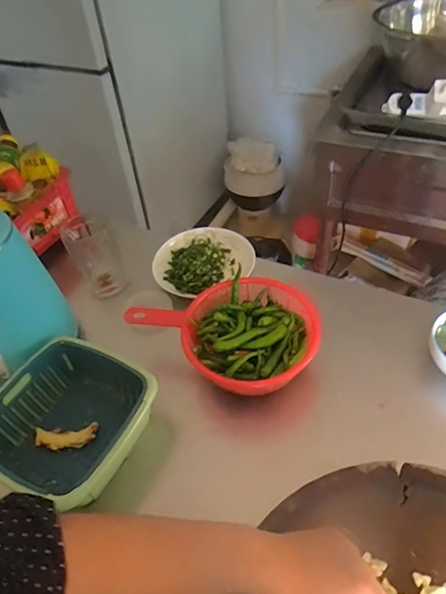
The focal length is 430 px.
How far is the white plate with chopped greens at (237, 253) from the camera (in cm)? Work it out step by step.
Edges: (154, 280), (249, 242)
Physical size ~ 19.0 cm
Size in the image = sqrt((249 - 154)**2 + (280 - 242)**2) = 102 px
Distance from the camera = focal length * physical size / size in the image = 430 * 19.0 / 102 = 80.1 cm
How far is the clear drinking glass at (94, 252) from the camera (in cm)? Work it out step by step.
Edges: (77, 217), (118, 293)
Physical size ~ 15.6 cm
Size in the image = sqrt((118 - 77)**2 + (293 - 217)**2) = 86 px
Distance from the camera = focal length * physical size / size in the image = 430 * 15.6 / 86 = 78.0 cm
